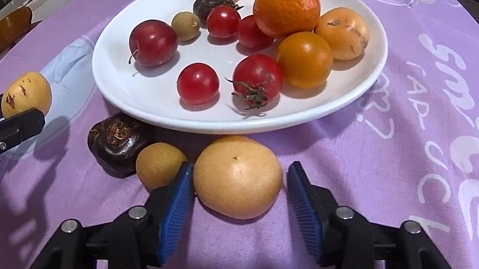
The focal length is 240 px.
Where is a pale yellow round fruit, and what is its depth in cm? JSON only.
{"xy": [238, 174], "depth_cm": 10.6}
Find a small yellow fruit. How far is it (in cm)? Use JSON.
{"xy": [159, 162], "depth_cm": 11.8}
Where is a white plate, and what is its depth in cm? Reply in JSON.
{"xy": [146, 94], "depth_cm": 16.9}
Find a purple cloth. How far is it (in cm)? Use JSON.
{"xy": [378, 160], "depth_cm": 13.0}
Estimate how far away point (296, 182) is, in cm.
10.0
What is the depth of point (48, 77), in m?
0.198
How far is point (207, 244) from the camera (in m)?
0.108
